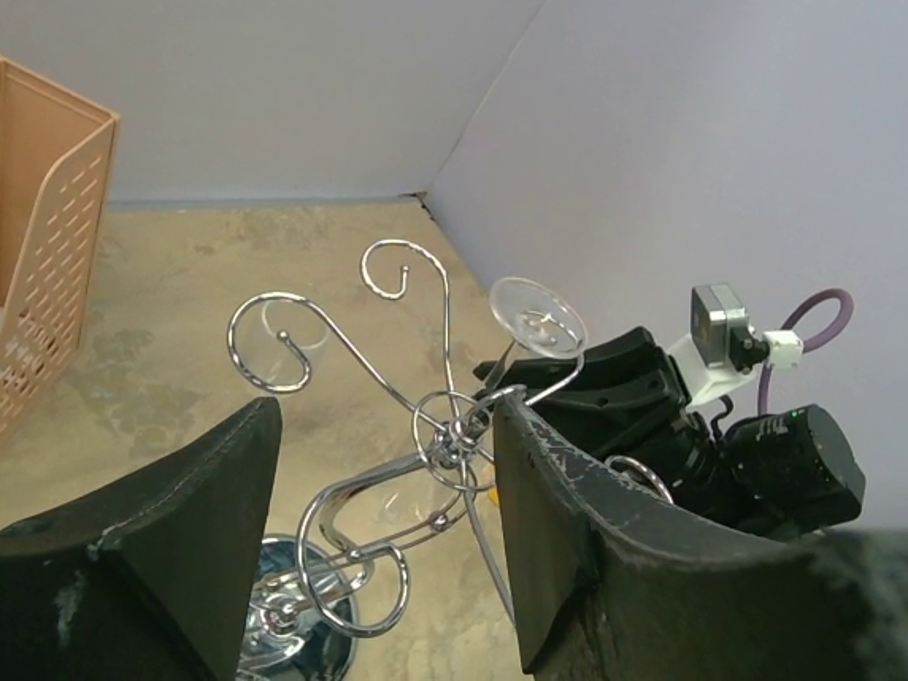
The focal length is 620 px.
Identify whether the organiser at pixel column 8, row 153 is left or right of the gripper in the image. left
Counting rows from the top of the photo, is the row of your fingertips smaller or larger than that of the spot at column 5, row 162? larger
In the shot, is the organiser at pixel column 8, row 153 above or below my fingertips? above
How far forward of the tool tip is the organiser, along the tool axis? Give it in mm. 308mm
